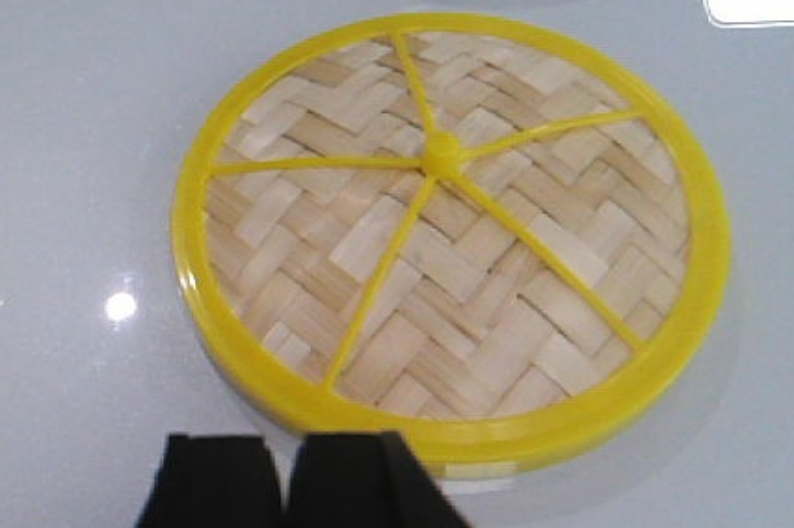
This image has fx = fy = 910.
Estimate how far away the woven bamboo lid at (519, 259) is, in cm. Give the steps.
True size ≈ 21.2 cm
Opposite edges: (189, 161), (713, 317)
Apparent size = √((713 - 189)² + (317 - 161)²) = 547 px
Distance from the camera = focal length × true size / apparent size = 910 × 21.2 / 547 = 35.3 cm
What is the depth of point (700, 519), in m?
0.313
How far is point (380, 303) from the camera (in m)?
0.333
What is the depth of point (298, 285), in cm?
34.4
